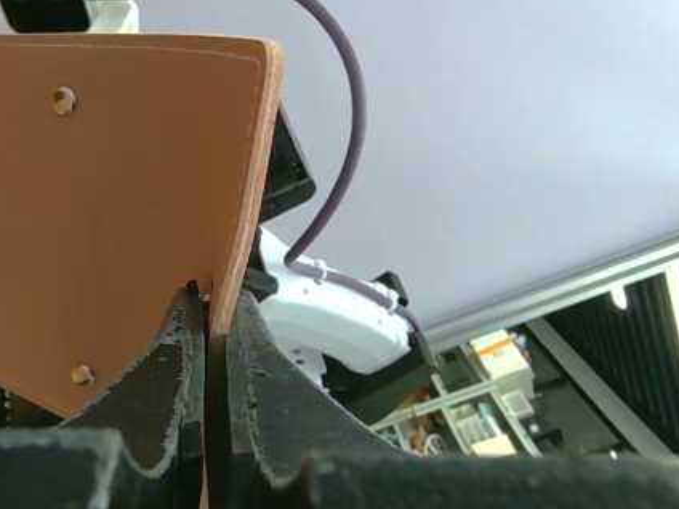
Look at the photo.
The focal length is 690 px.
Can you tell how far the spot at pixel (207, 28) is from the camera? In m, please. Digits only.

0.723

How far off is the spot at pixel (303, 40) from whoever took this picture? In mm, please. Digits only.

744

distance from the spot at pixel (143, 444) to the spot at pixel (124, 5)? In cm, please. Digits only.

27.7

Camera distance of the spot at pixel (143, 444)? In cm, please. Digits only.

7.0

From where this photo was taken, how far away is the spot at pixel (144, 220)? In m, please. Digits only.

0.150

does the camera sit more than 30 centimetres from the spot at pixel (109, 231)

no

